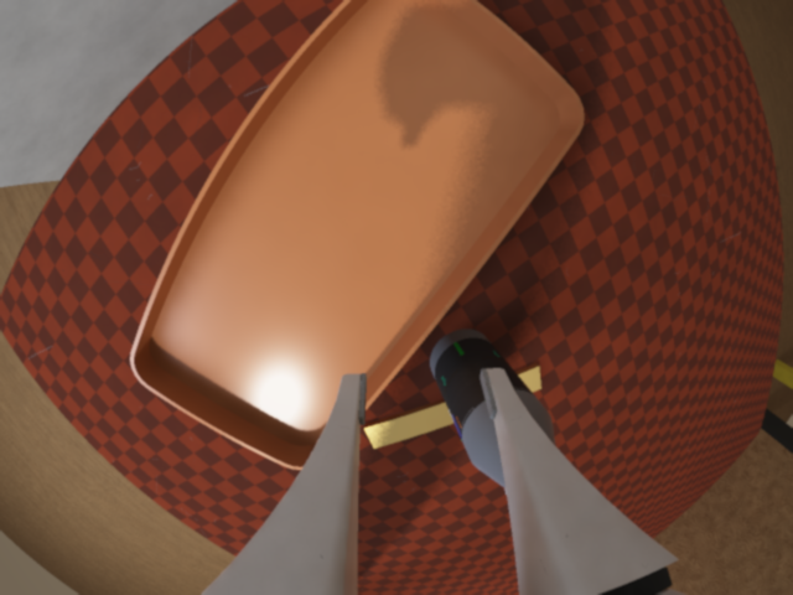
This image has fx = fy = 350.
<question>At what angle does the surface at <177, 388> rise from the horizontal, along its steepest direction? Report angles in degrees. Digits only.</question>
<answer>89</answer>
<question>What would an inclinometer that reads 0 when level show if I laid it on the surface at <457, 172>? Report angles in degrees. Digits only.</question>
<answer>0</answer>
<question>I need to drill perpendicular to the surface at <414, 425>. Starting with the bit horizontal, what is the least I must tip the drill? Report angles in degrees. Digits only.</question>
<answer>90</answer>
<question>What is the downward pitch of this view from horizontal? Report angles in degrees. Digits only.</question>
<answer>70</answer>
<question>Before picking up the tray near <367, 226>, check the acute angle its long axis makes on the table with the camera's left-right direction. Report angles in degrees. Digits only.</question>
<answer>53</answer>
